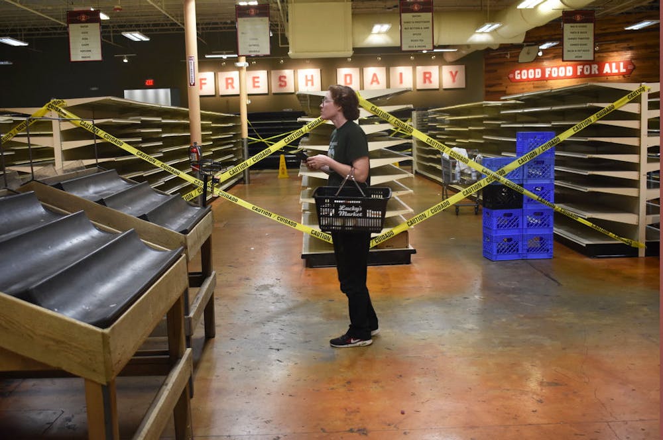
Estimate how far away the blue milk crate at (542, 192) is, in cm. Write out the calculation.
Edges: (523, 197), (554, 197)
Physical span ≈ 31.4 cm
Span in pixels = 554 − 523 = 31 px
Focal length ≈ 640 px
Depth = focal length × physical span / span in pixels = 640 × 31.4 / 31 = 648.3 cm
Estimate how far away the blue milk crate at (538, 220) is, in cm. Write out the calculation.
Edges: (522, 219), (553, 219)
Physical span ≈ 31.6 cm
Span in pixels = 553 − 522 = 31 px
Depth = focal length × physical span / span in pixels = 640 × 31.6 / 31 = 652.4 cm
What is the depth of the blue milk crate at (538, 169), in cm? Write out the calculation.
Edges: (523, 169), (554, 169)
Physical span ≈ 32.3 cm
Span in pixels = 554 − 523 = 31 px
Depth = focal length × physical span / span in pixels = 640 × 32.3 / 31 = 666.8 cm
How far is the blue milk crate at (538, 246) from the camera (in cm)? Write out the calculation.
Edges: (523, 245), (553, 245)
Physical span ≈ 31.0 cm
Span in pixels = 553 − 523 = 30 px
Depth = focal length × physical span / span in pixels = 640 × 31.0 / 30 = 661.3 cm
